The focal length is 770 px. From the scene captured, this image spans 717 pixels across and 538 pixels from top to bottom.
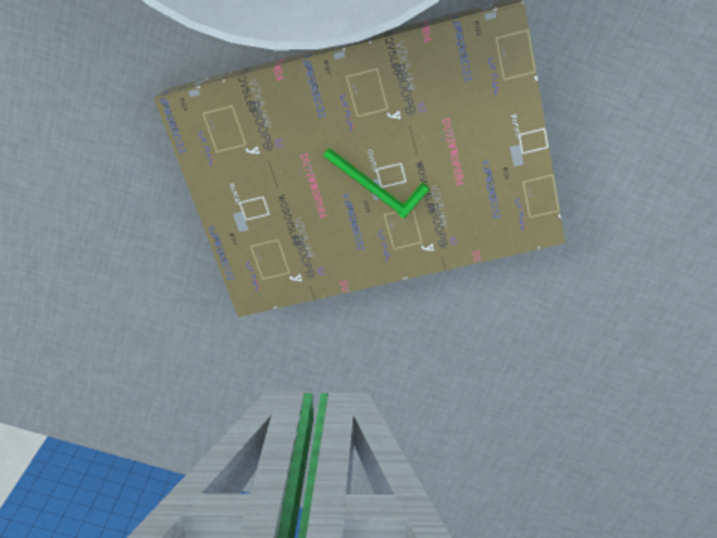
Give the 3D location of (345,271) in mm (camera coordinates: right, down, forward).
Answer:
(-7, 1, 408)

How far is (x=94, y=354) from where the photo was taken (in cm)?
46.1

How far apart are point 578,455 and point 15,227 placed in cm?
35.9

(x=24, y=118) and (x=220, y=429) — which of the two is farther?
(x=220, y=429)

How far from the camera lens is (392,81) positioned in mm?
364

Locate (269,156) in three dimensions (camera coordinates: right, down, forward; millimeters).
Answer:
(-44, -56, 383)

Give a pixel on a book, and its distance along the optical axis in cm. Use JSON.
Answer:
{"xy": [392, 129], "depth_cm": 37.4}

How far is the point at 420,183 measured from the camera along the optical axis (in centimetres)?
38.5

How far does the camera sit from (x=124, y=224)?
42.5 centimetres

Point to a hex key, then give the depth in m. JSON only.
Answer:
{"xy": [375, 187], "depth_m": 0.382}

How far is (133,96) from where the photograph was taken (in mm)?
394

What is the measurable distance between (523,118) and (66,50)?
228 mm

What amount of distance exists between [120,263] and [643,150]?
291 mm

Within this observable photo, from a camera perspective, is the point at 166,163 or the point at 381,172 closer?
the point at 381,172

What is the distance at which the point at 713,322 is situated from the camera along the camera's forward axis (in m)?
0.436

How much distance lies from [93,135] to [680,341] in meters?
0.347

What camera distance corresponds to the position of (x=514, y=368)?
0.454 m

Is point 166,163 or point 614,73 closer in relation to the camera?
point 614,73

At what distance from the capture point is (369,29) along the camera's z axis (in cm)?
30.7
